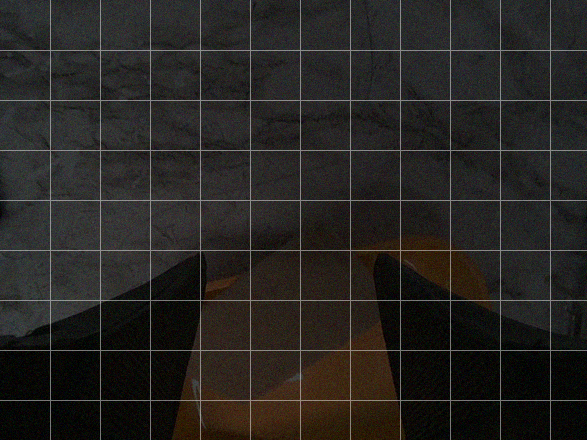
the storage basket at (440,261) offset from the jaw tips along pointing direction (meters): 0.065
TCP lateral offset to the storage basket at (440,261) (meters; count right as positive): 0.112
